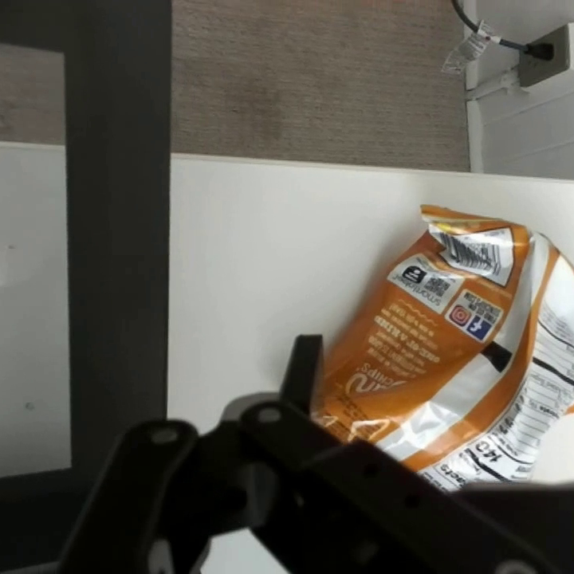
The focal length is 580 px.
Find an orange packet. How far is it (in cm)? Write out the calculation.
Location: (407, 328)
Edge pixels: (370, 289), (563, 416)
Size in pixels = sqrt((563 - 370)**2 + (416 - 289)**2) = 231 px
True size ~ 9.9 cm
Depth = focal length * true size / size in pixels = 580 * 9.9 / 231 = 24.9 cm
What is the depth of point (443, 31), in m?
1.21
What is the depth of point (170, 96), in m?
0.17
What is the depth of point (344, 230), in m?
0.26
